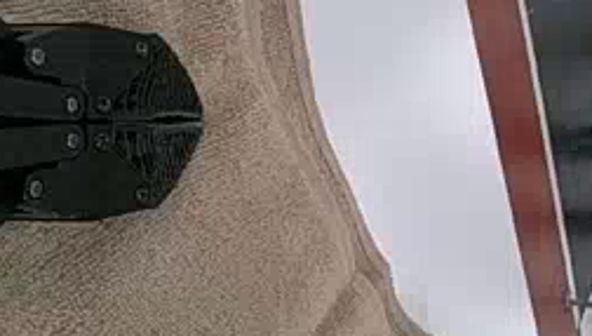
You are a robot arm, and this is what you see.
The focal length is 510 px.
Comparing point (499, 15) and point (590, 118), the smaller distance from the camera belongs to point (499, 15).
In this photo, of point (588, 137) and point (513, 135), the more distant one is point (588, 137).
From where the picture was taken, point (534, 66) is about 8.6 feet away.
